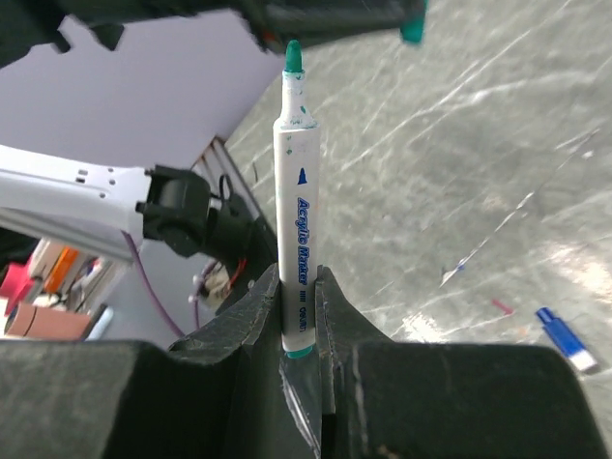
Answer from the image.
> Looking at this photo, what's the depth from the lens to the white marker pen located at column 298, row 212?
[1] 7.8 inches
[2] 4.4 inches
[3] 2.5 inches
[2] 4.4 inches
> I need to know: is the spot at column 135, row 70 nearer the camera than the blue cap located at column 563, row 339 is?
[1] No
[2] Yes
[1] No
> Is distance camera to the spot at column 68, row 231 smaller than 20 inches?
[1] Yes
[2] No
[2] No
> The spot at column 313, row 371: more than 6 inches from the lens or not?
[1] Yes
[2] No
[1] Yes
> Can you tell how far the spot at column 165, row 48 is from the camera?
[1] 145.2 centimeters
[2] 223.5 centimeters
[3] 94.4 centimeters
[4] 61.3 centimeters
[4] 61.3 centimeters
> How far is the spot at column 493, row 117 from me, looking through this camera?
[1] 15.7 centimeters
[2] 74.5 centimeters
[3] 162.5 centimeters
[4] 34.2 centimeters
[4] 34.2 centimeters
